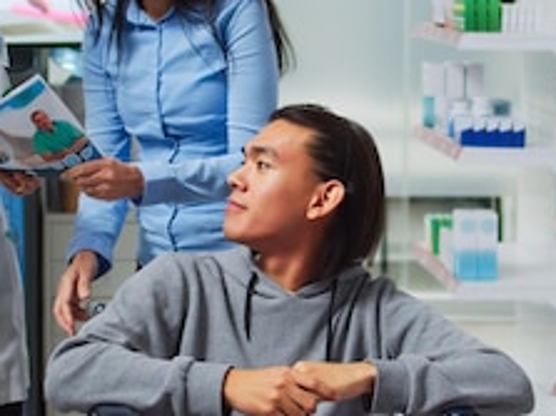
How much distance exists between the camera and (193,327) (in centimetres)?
324

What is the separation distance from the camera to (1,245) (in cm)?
370

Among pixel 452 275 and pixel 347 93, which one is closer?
pixel 452 275

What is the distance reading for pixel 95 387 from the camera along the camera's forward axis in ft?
9.98

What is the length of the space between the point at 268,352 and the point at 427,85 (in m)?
3.90

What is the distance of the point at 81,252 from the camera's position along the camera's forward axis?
3.76 meters

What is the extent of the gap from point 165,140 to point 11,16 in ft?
7.17

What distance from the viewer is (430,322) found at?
3246 mm

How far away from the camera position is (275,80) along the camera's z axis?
3.81 meters

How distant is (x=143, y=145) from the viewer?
388 cm

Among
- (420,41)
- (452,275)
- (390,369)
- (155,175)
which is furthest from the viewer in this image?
(420,41)

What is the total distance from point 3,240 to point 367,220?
778 mm

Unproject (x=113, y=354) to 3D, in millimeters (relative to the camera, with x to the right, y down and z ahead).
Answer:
(-242, 217, 3062)

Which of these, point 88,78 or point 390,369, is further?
point 88,78

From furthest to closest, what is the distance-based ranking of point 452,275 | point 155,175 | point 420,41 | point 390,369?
1. point 420,41
2. point 452,275
3. point 155,175
4. point 390,369

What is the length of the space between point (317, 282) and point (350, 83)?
5.54 metres

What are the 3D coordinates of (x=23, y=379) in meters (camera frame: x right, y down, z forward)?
(-0.46, 0.31, 3.72)

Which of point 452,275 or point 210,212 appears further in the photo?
point 452,275

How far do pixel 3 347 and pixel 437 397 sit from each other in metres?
0.95

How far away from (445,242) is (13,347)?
3145 mm

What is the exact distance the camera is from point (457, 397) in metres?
3.05

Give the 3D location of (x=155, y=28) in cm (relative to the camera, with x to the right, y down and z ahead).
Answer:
(-22, -33, 379)

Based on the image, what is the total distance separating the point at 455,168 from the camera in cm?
904
